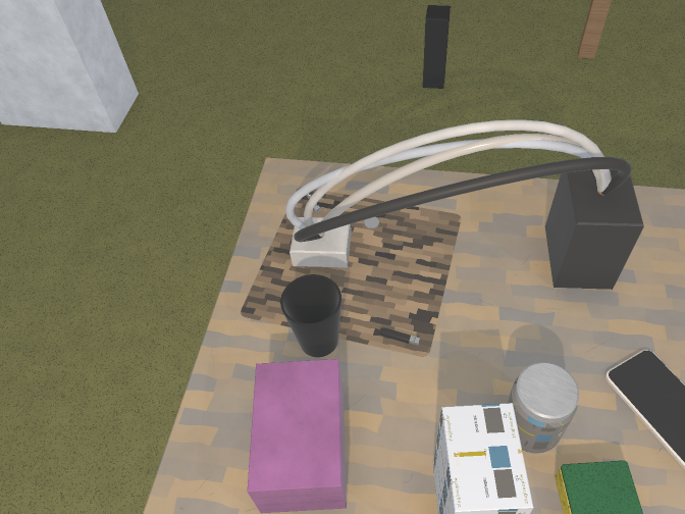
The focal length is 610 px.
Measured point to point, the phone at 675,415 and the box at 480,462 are 30.9 cm apart.
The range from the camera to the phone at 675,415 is 68.7 cm.
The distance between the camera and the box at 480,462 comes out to 52.2 cm.
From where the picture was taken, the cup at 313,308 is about 77.6 cm away.
